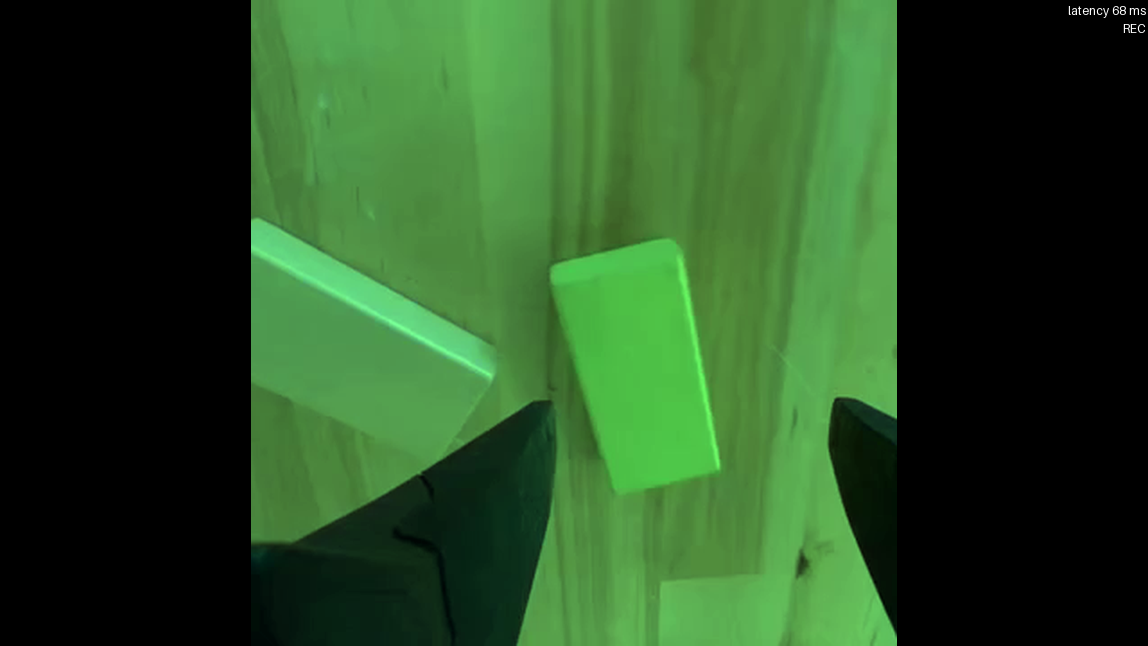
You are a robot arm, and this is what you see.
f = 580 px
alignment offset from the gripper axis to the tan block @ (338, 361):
Left by 8.2cm, then up by 0.0cm
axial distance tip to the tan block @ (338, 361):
2.7cm
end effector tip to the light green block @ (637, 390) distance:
3.1cm
